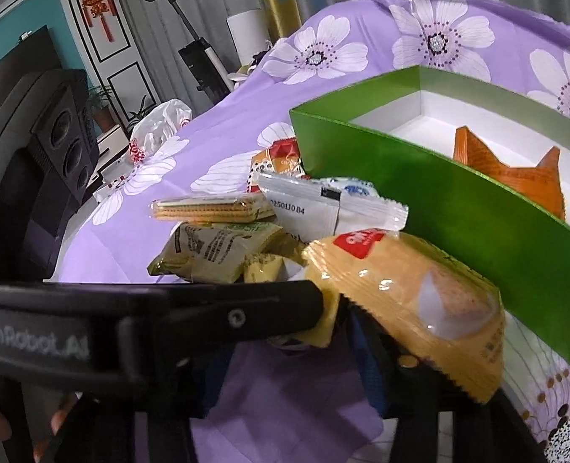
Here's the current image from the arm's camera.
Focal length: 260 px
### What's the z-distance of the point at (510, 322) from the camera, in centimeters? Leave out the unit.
9.4

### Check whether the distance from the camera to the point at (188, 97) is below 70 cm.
No

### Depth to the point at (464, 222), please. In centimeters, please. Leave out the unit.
10.4

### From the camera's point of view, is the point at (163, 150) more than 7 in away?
Yes

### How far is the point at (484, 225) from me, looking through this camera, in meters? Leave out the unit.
0.093

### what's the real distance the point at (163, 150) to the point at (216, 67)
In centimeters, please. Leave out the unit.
101.0

